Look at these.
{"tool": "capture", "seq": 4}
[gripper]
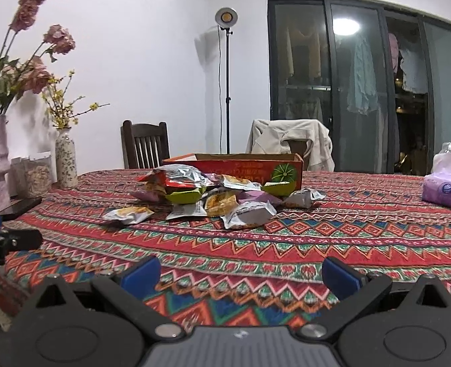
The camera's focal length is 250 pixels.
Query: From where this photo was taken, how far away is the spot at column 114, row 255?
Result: 0.25 m.
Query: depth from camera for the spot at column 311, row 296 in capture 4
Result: 0.17 m.
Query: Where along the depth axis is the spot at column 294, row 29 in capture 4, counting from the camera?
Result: 1.97 m.
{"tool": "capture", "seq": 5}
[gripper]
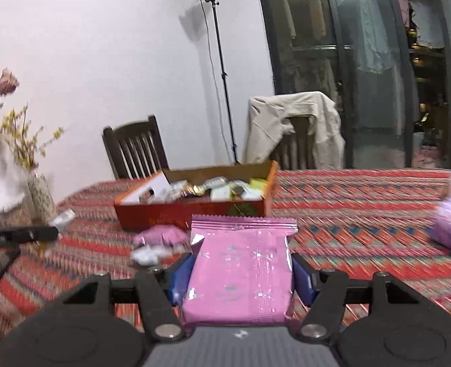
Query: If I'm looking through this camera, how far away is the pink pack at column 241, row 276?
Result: 0.10 m.
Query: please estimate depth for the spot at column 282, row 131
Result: 1.29 m.
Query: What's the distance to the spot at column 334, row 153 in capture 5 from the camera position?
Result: 1.20 m.
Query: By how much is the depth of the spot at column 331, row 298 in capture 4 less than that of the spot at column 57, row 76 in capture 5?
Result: 0.60 m.
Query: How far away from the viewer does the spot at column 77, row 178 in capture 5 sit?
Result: 0.90 m.
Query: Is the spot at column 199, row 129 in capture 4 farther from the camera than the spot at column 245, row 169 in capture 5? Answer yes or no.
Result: Yes.
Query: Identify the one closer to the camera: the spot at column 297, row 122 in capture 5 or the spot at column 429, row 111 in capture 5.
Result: The spot at column 297, row 122 in capture 5.
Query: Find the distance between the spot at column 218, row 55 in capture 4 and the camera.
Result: 2.06 m.
